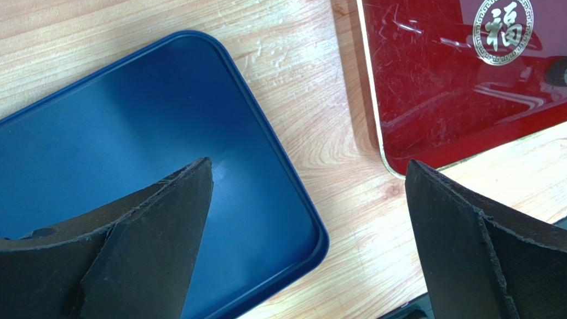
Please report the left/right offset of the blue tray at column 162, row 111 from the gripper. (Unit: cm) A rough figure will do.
9 cm to the left.
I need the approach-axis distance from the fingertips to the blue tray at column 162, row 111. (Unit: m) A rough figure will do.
Around 0.06 m.
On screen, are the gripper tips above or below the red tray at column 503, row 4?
Below.
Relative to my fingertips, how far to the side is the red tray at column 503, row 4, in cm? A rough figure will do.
14 cm to the right.
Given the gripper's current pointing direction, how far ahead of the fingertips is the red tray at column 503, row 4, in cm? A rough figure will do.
Around 15 cm.
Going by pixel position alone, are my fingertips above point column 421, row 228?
Yes.
